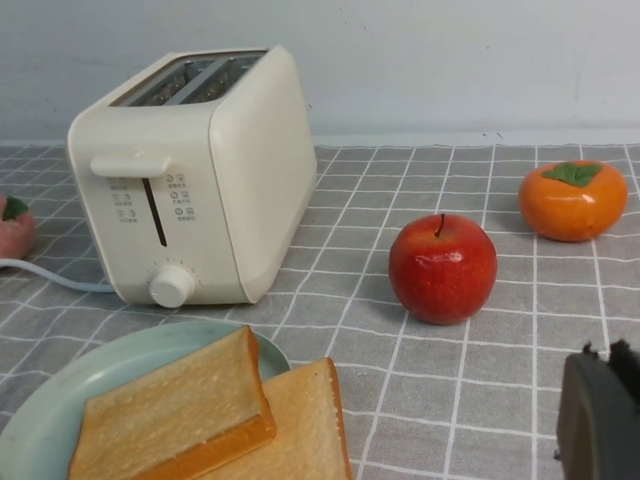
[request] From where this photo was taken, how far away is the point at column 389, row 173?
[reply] 69.6 cm.
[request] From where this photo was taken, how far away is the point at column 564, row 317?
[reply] 43.9 cm.
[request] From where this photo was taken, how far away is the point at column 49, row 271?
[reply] 60.9 cm.
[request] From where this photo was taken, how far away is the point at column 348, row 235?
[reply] 59.0 cm.
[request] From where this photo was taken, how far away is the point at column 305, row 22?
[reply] 73.1 cm.
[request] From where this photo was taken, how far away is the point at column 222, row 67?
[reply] 54.5 cm.
